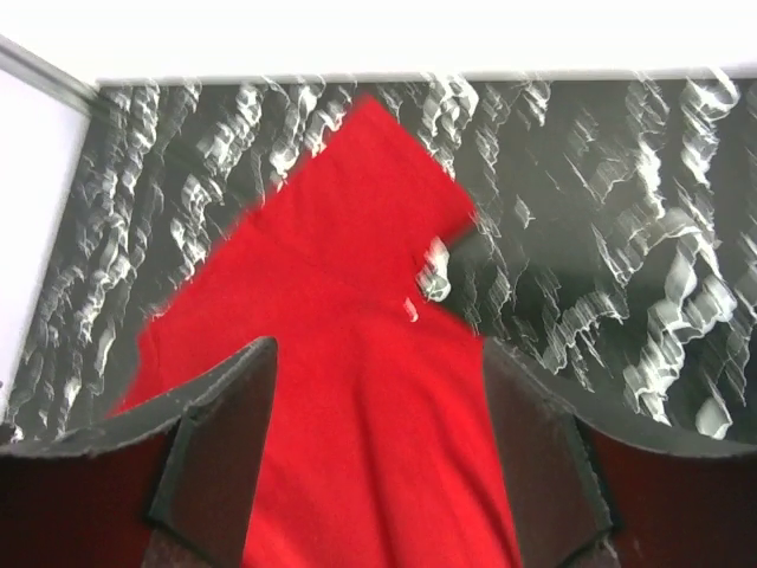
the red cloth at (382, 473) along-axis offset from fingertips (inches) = 2.2
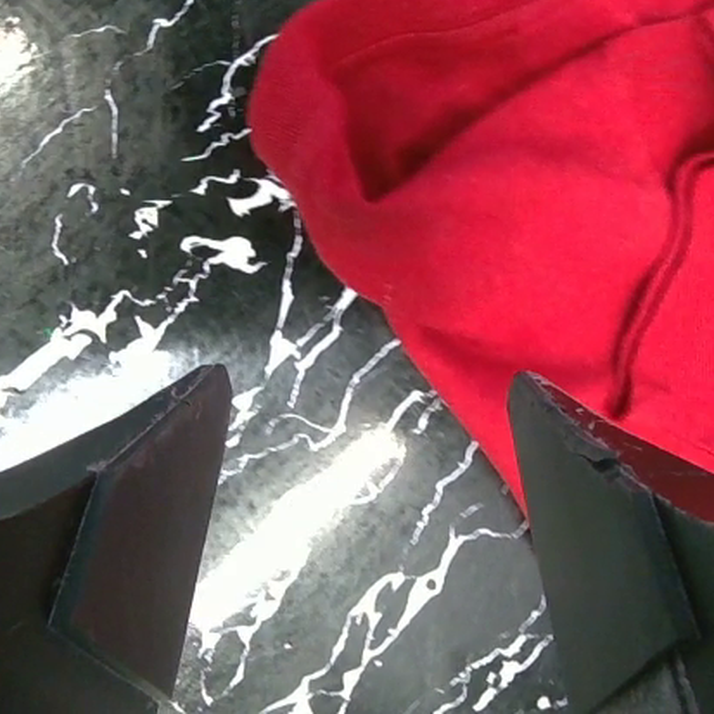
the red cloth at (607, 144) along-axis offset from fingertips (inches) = 4.0
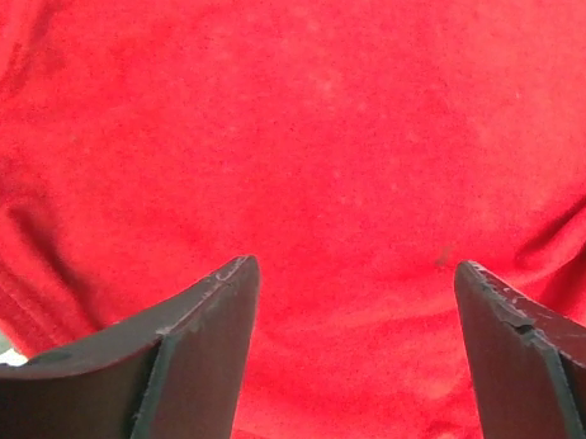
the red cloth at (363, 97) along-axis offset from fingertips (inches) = 5.5
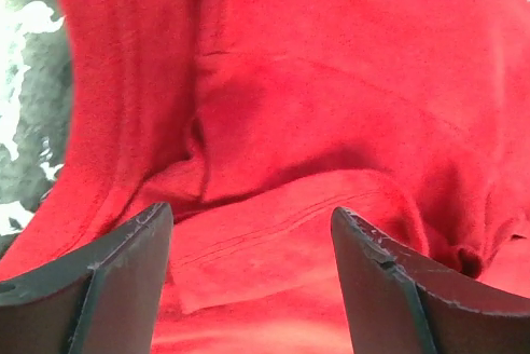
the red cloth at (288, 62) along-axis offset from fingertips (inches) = 2.4
